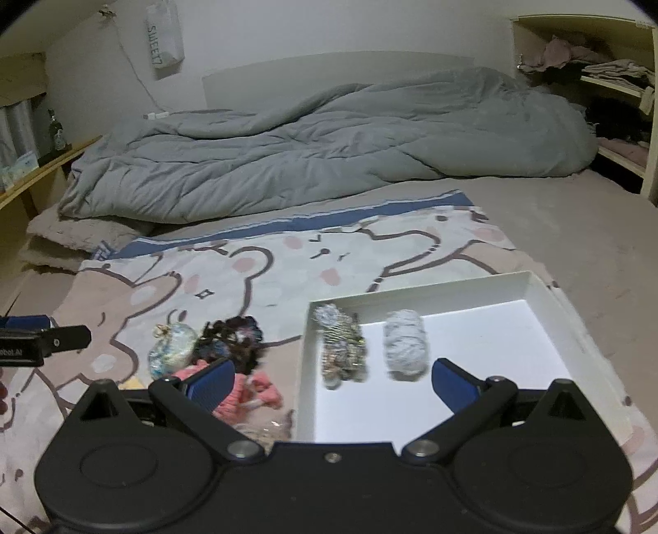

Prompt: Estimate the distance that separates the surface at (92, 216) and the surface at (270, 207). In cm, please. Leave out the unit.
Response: 53.1

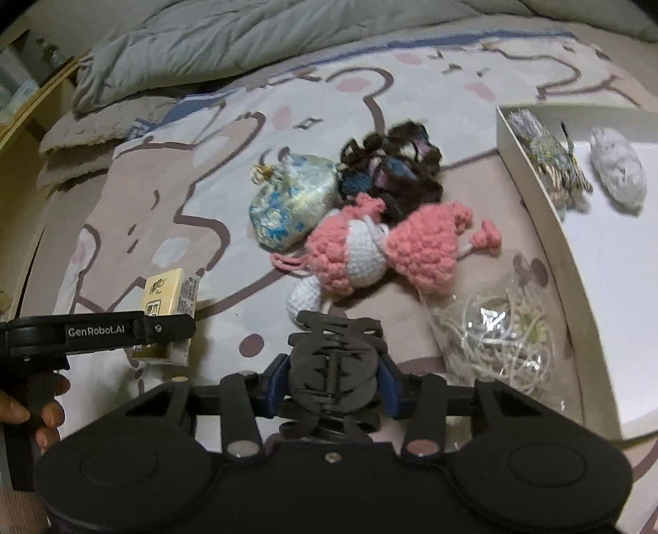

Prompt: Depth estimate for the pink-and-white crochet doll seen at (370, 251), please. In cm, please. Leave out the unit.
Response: 19.5

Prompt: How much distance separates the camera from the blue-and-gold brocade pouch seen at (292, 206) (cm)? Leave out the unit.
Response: 23.2

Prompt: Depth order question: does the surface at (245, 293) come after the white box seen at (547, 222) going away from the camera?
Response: Yes.

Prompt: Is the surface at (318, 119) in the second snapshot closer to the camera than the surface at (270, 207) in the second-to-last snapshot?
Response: Yes.

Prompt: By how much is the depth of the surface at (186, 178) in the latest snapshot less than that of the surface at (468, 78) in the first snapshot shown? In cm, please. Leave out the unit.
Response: 49.9

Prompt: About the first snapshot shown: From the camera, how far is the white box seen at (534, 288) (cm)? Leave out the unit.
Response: 36.2

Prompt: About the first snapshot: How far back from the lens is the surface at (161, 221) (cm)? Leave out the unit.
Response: 73.7

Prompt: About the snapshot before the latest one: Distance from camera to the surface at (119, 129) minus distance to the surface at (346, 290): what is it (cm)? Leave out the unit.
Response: 34.0

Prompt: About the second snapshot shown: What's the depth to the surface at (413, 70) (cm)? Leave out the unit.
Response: 33.7

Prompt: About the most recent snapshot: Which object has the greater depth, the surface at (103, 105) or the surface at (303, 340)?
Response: surface at (103, 105)

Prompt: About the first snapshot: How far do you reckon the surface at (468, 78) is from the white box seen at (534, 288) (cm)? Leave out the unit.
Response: 96.3

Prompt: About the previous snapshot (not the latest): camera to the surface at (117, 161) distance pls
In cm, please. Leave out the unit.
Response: 68.1

